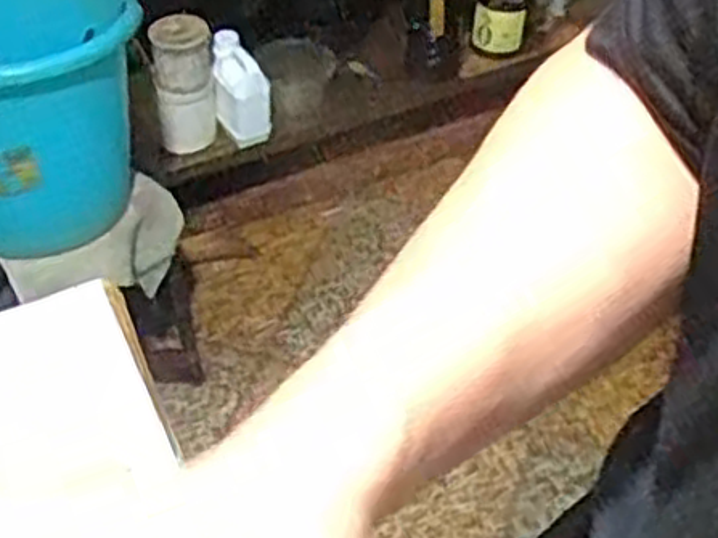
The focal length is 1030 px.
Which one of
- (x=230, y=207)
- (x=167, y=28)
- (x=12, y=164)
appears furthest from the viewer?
(x=230, y=207)

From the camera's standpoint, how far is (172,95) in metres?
1.705

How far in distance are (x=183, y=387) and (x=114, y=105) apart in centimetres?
56.5

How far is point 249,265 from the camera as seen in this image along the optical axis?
1.873m

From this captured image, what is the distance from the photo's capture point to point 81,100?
1270mm

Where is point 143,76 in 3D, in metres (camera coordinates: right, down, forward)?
(-0.351, -0.315, 1.640)

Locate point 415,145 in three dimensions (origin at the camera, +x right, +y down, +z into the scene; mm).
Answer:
(112, -252, 2107)

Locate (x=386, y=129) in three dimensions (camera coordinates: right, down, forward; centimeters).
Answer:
(5.5, -28.7, 211.4)

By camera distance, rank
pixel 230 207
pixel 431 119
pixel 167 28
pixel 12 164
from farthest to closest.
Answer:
1. pixel 431 119
2. pixel 230 207
3. pixel 167 28
4. pixel 12 164

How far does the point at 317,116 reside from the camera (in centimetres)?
196.5

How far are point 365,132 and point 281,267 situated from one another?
35.1 centimetres

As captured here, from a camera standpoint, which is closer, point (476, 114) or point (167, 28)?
point (167, 28)

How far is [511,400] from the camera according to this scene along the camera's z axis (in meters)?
0.348

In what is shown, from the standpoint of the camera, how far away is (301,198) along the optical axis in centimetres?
200.2

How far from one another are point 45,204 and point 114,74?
10.32 inches

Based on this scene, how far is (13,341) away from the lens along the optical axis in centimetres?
84.8

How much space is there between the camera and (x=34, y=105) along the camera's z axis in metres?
1.236

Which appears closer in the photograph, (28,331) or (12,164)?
(28,331)

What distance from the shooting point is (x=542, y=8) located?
80.25 inches

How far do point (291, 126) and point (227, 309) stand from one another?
14.85 inches

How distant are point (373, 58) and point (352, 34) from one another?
84mm

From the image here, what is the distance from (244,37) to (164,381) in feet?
1.993
